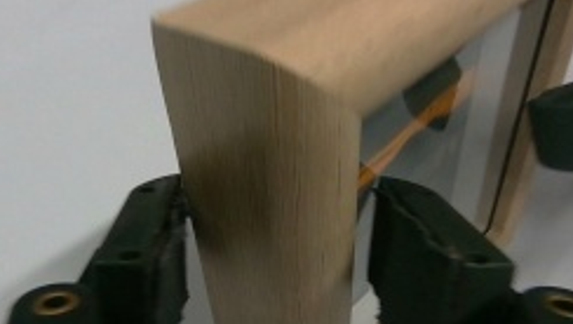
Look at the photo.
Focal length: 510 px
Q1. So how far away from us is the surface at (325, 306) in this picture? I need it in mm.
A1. I'd estimate 87 millimetres.

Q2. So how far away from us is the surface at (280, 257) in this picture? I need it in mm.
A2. I'd estimate 80 millimetres.

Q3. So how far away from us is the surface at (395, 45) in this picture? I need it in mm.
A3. I'd estimate 73 millimetres.

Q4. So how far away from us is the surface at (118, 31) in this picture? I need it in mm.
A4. I'd estimate 258 millimetres.

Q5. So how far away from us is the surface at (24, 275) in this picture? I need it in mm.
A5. I'd estimate 162 millimetres.

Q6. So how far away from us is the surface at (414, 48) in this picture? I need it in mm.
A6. I'd estimate 76 millimetres.

